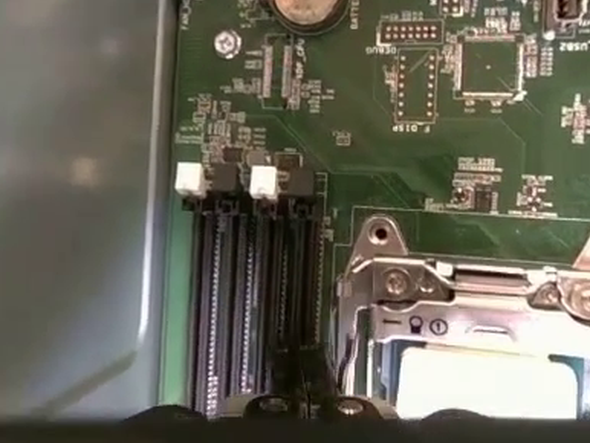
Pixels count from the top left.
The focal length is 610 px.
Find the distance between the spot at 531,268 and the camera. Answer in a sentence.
It's 15.7 cm away.
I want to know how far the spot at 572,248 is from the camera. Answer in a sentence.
I'd estimate 15.8 cm.
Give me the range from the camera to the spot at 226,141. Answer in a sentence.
Its depth is about 17.4 cm.
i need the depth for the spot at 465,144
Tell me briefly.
Depth: 16.1 cm.
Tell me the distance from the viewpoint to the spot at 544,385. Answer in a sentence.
The depth is 15.4 cm.
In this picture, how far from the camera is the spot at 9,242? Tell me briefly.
11.4 cm.
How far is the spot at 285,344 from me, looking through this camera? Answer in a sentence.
That's 16.9 cm.
